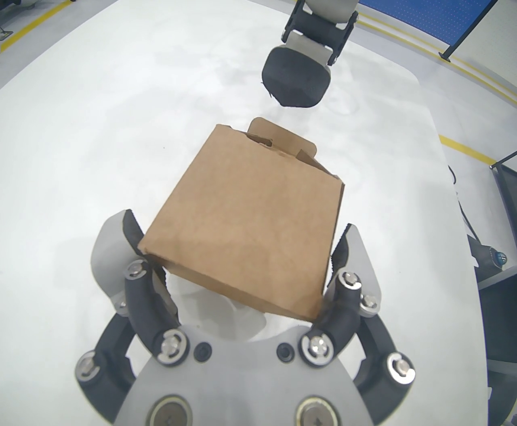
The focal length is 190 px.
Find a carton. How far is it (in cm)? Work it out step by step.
Location: (246, 225)
Opposite edges: (180, 180), (331, 244)
Span in the image = sqrt((331 - 180)^2 + (244 - 180)^2) = 164 px
True span ≈ 8.3 cm
Depth = focal length * true span / span in the image = 190 * 8.3 / 164 = 9.6 cm
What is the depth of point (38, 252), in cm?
13.3
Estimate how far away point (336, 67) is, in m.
0.32
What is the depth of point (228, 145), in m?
0.10
